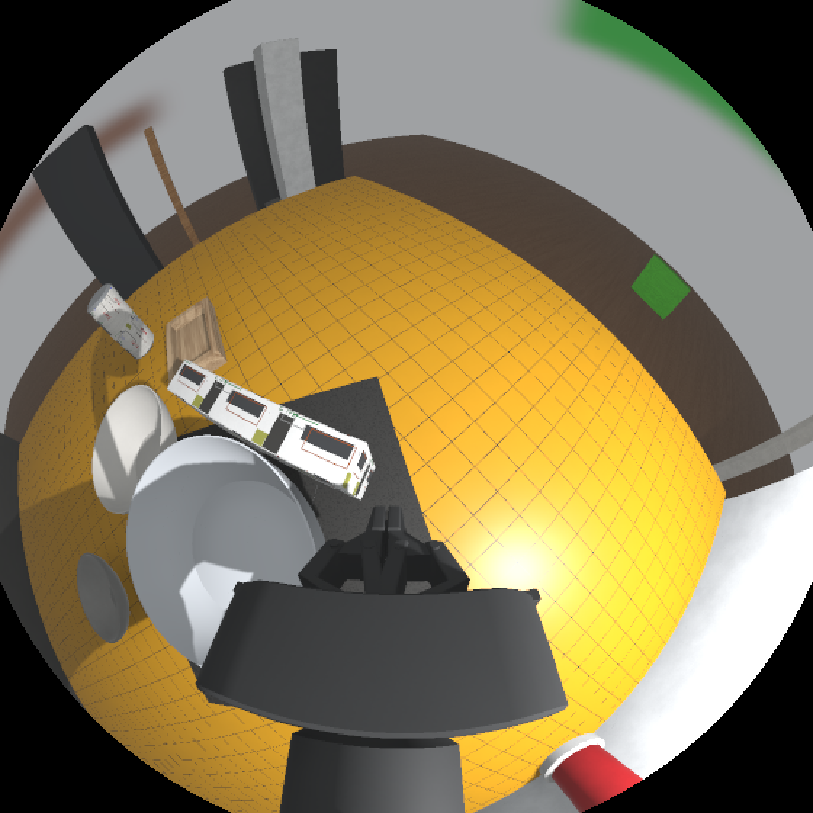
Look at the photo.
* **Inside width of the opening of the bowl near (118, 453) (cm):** 14.1
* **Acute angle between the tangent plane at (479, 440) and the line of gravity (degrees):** 90
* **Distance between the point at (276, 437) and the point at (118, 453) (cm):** 27.5
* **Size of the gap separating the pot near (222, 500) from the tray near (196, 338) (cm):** 12.9
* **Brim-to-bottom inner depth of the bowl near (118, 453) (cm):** 5.7
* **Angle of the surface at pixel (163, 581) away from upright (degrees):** 11
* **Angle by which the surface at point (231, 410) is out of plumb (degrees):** 90
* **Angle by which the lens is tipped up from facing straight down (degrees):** 24
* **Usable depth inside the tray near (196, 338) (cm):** 1.7
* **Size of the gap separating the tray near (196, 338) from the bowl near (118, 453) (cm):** 3.0
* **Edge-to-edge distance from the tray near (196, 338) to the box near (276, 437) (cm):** 4.8
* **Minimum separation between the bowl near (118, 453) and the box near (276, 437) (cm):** 2.4
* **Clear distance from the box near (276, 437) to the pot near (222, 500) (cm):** 0.4
